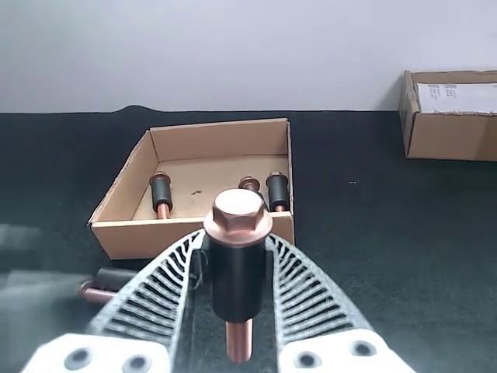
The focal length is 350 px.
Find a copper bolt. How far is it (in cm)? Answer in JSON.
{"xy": [238, 332], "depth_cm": 13.4}
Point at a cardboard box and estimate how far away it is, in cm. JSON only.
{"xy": [460, 131], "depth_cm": 33.6}
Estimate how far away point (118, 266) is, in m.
0.299
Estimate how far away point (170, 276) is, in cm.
10.3
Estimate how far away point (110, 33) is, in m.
0.468
